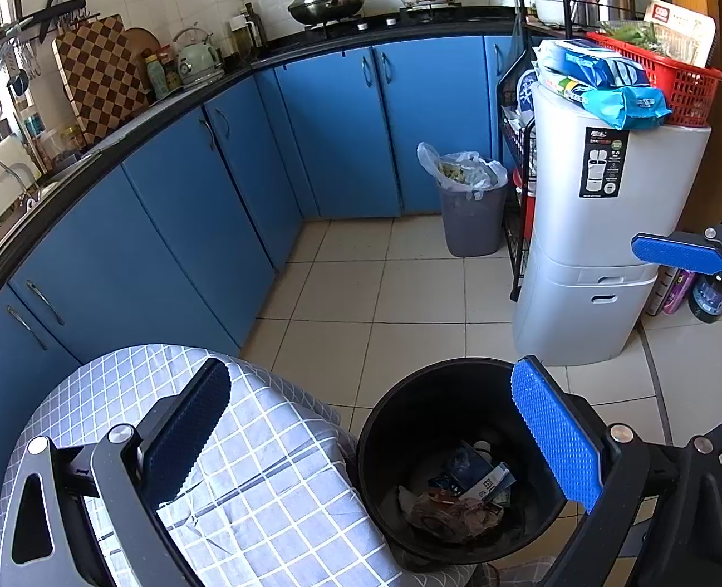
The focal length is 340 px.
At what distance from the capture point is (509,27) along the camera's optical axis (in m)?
0.772

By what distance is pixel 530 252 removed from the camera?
748 millimetres

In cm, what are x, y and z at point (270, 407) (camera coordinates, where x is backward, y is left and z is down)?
(-28.9, 8.1, 10.3)

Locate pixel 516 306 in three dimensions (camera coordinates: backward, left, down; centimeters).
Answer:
(-94.3, -45.9, 4.4)

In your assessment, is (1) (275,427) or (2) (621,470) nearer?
(2) (621,470)

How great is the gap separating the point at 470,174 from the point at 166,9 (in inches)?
62.26

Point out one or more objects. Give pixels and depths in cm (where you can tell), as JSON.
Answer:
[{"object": "round black bin", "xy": [416, 412], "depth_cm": 39.8}, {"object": "red basket", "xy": [672, 84]}, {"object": "small carton", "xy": [490, 483], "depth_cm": 40.2}, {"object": "plastic bag", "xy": [481, 176], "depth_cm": 100.7}, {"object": "grey checked cloth", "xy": [238, 496], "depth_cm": 23.5}]

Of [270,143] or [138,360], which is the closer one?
[138,360]

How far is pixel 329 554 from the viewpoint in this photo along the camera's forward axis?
7.66 inches

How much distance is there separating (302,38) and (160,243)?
4.076 feet

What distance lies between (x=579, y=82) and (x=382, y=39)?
0.766 metres

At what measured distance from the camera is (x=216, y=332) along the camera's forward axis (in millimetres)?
962

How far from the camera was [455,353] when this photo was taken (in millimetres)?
965

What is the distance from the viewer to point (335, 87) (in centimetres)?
104.5

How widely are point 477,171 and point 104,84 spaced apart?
131.5cm

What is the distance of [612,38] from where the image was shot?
348 mm

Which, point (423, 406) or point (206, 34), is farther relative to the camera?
point (206, 34)

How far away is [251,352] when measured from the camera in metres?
1.111
